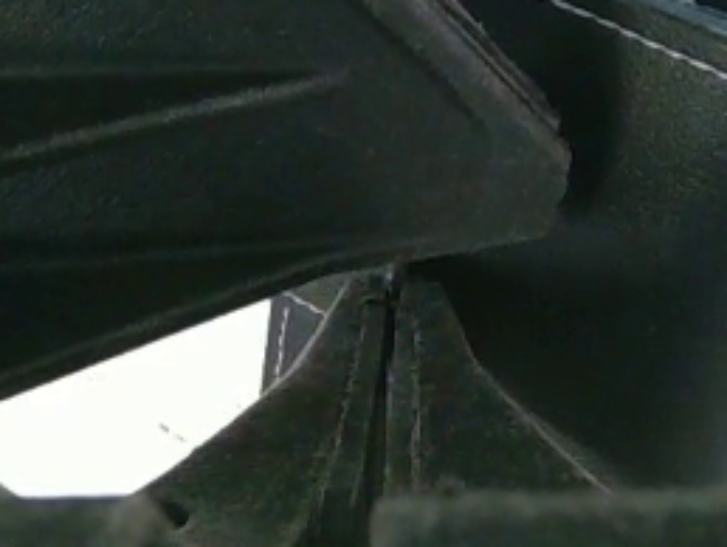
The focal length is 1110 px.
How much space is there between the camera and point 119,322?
0.339 feet

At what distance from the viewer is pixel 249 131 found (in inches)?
3.98

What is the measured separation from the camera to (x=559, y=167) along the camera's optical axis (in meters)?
0.119

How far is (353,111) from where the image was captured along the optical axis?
10.3cm

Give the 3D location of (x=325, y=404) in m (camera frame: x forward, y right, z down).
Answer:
(0.101, -0.003, 0.012)

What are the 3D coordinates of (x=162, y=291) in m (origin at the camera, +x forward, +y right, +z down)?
(0.106, -0.019, 0.002)

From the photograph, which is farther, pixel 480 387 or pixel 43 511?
pixel 480 387

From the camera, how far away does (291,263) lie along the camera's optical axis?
111 mm

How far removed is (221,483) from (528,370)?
0.222 ft

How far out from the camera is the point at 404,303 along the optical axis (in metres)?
0.135

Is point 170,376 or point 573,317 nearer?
point 573,317

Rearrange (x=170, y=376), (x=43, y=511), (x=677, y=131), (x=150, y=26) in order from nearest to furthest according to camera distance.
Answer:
1. (x=43, y=511)
2. (x=150, y=26)
3. (x=677, y=131)
4. (x=170, y=376)

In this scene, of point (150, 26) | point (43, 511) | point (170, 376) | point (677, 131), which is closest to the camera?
point (43, 511)

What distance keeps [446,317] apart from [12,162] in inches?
2.26

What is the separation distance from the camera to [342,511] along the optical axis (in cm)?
7.8

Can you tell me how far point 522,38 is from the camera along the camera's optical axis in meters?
0.126

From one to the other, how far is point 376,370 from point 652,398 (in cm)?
4.2

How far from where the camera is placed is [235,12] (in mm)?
92

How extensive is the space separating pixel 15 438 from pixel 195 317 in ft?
0.680

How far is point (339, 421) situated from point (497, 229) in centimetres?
3.4

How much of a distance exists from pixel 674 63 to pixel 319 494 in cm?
6.2

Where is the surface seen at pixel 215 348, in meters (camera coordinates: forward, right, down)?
(0.226, -0.029, 0.014)
